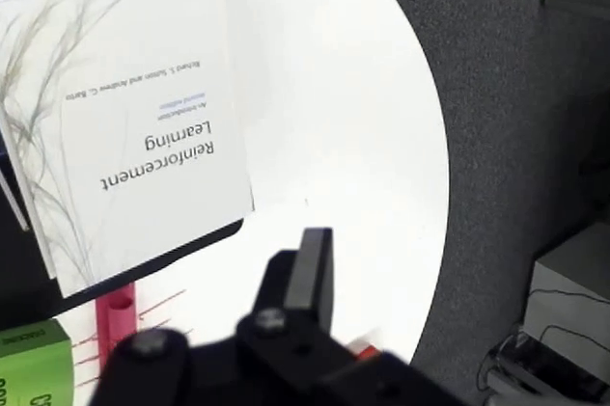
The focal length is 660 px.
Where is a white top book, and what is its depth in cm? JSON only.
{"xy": [102, 47], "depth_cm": 48.3}
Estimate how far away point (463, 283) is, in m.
2.676
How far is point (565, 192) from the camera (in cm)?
303.9
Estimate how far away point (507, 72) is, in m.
2.393
